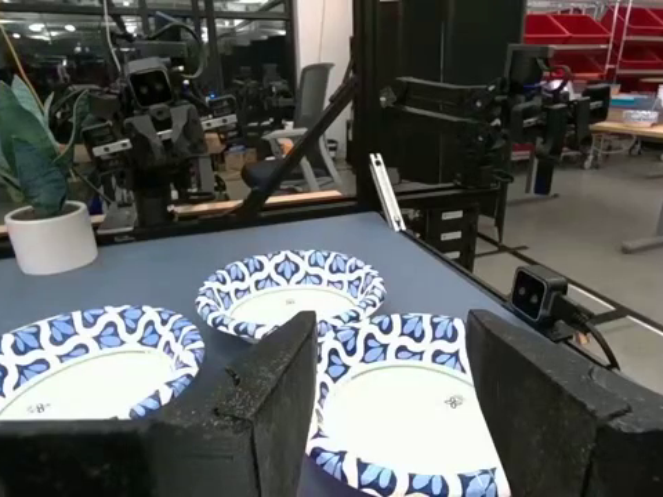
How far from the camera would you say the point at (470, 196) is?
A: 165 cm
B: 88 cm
B
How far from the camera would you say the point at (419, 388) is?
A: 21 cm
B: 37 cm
B
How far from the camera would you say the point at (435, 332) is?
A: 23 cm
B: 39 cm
B
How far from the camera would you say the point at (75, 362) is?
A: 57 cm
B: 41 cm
B
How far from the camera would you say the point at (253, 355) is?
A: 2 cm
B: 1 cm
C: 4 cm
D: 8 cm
D
